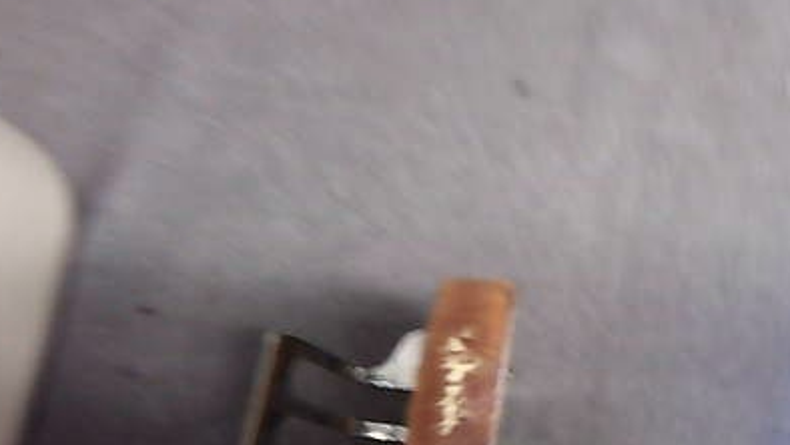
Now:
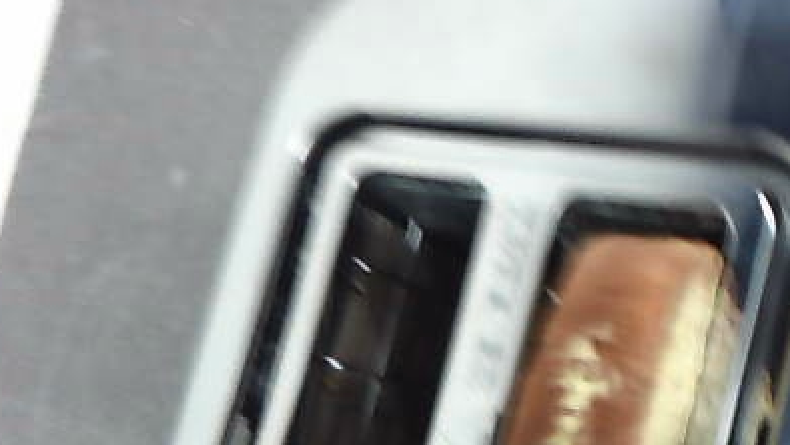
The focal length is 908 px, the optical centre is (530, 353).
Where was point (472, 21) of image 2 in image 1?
out of view
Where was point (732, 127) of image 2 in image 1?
out of view
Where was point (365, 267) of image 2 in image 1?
out of view
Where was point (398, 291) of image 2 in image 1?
out of view
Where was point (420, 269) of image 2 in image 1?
out of view
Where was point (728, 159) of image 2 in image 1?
out of view
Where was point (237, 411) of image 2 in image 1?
out of view
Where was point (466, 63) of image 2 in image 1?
out of view
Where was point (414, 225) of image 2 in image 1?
out of view
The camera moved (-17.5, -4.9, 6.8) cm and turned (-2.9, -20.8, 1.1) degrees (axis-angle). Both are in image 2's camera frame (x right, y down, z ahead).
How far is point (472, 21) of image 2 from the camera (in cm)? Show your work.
Same point in image 1: out of view, so can't triangulate
Depth ≈ 21.2 cm
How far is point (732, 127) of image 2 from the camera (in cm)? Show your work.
Same point in image 1: out of view, so can't triangulate
Depth ≈ 18.0 cm
